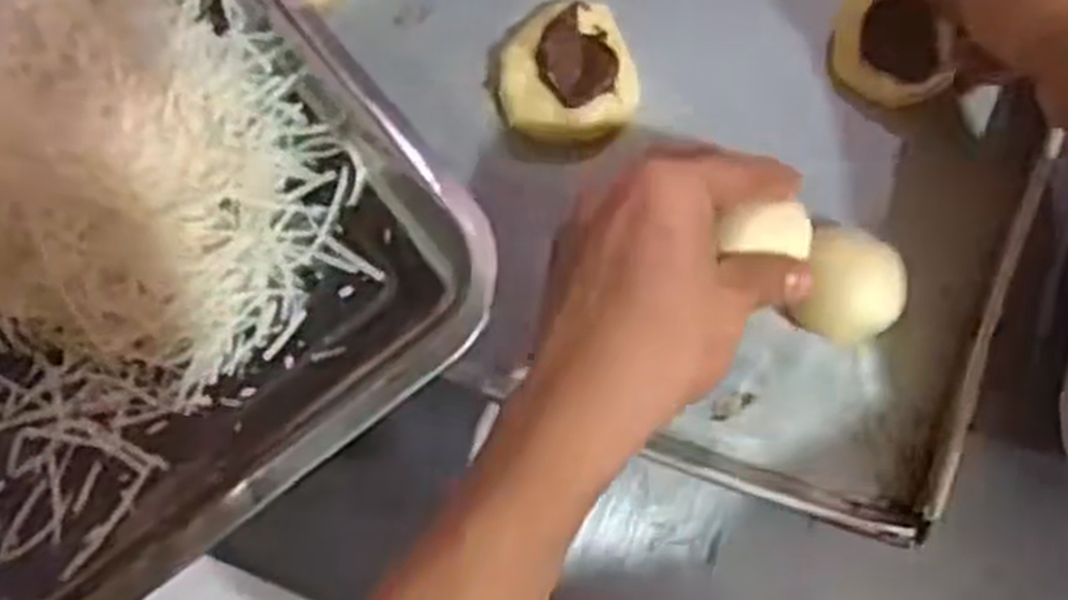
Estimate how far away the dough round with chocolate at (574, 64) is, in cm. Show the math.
Edges: (491, 74), (638, 75)
Actual size ≈ 6.0 cm
Size in pixels = √((638 - 491)² + (75 - 74)²) = 147 px
Focal length ≈ 1040 px
Depth = focal length · actual size / size in pixels = 1040 · 6.0 / 147 = 42.4 cm
